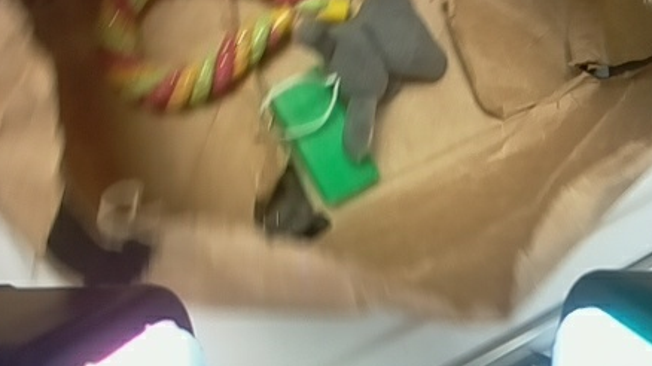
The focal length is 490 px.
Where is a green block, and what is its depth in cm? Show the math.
Position in the image: (299, 107)
Edges: (293, 85), (353, 195)
Size in the image = sqrt((353 - 293)^2 + (195 - 85)^2) = 125 px
Actual size ≈ 5.7 cm
Depth = focal length * actual size / size in the image = 490 * 5.7 / 125 = 22.3 cm
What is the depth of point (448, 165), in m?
0.245
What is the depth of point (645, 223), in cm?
24.8
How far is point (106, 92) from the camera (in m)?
0.234
